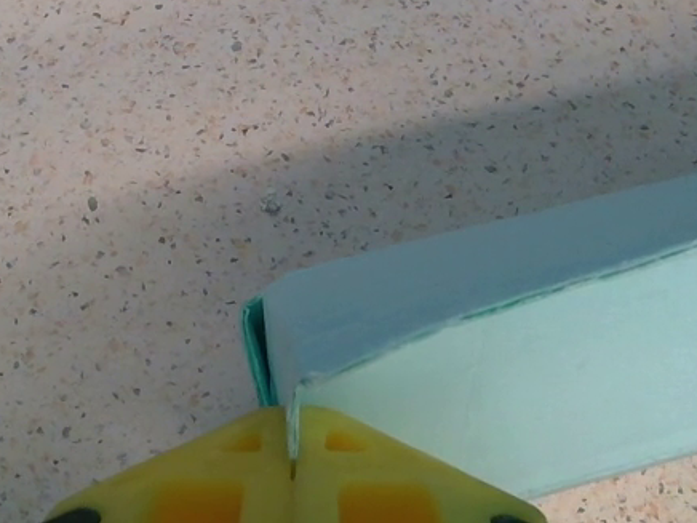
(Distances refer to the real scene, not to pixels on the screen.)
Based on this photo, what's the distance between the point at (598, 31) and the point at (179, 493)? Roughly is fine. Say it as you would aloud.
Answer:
Twenty-six centimetres
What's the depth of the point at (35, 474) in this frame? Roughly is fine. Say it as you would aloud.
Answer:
Eighteen centimetres
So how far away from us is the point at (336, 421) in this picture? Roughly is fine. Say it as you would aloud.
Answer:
Nine centimetres
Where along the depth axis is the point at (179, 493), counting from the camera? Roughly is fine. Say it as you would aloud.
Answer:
Seven centimetres
